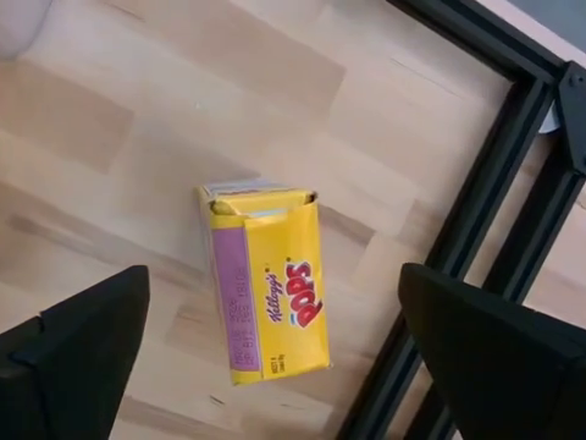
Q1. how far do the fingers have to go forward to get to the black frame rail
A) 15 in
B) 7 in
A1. B) 7 in

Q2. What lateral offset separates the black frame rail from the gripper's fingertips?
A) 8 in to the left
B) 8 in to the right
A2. B) 8 in to the right

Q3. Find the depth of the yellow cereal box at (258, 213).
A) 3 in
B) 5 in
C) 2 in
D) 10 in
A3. B) 5 in

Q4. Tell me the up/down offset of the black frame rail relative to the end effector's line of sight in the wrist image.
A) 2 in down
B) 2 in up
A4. B) 2 in up

